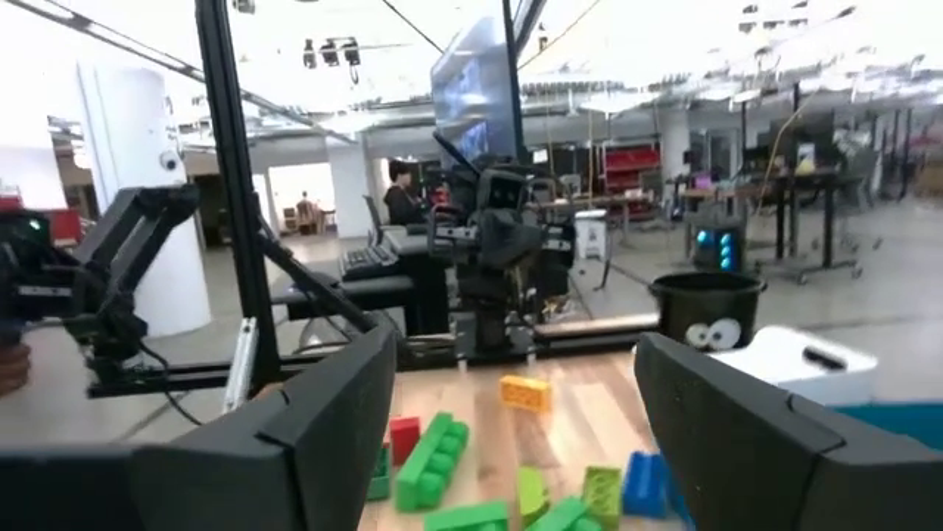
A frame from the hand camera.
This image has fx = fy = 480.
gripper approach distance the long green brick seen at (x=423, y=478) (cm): 23.8
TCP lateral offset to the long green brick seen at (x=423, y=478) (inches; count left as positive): 2.1
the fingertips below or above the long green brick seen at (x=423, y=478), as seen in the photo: above
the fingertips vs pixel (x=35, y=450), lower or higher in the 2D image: higher
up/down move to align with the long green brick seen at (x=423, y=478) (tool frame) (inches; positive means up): -10.7
